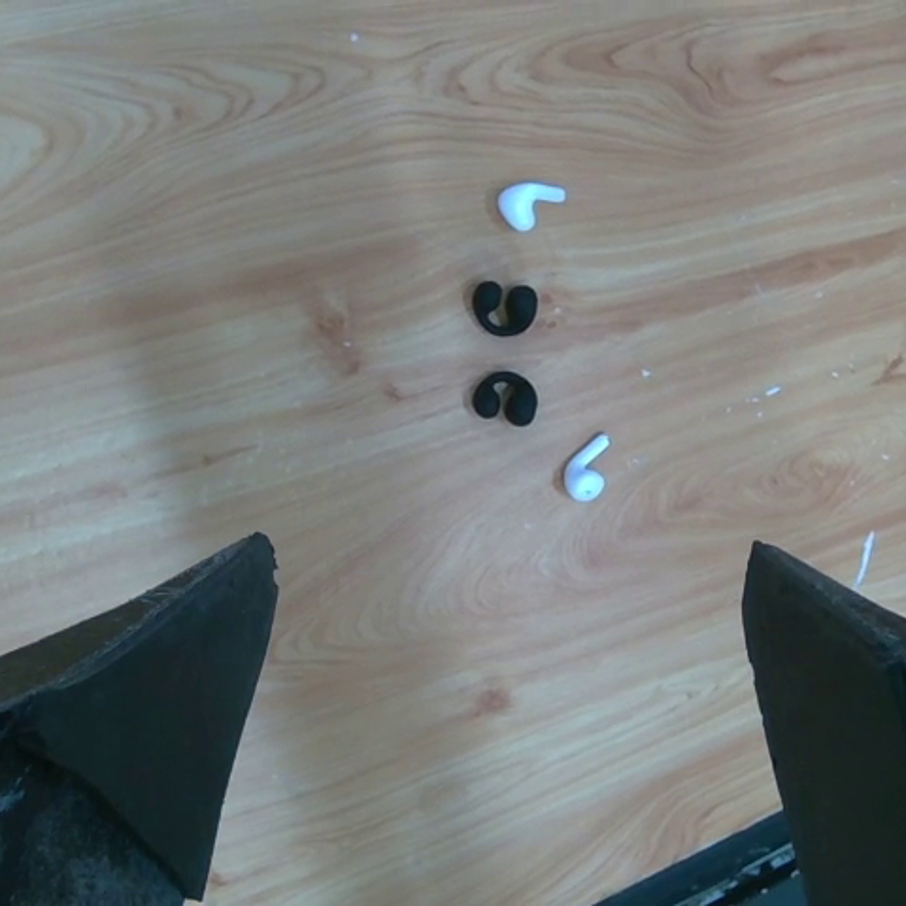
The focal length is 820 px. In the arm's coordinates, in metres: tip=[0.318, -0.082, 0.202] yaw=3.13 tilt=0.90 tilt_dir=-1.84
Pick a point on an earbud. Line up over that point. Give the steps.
Earbud: pixel (518, 406)
Spot straight below the gripper: (357, 485)
Offset right in the picture ≈ 0.066 m
Offset up in the picture ≈ 0.034 m
Picture right, in the arm's axes = (cos(yaw), sin(yaw)) = (cos(3.13), sin(3.13)) = (-1.000, 0.012)
Picture up, in the arm's axes = (-sin(yaw), cos(yaw)) = (-0.012, -1.000)
Move = offset right * picture right + offset up * picture up = 0.066 * (-1.000, 0.012) + 0.034 * (-0.012, -1.000) = (-0.066, -0.033) m
Target = tip + move = (0.318, -0.082) + (-0.066, -0.033) = (0.252, -0.115) m
Distance to move = sqrt((-0.066)^2 + (-0.033)^2) = 0.074 m
Lined up before moving (within 0.02 m)? 0.074 >= 0.02, so no
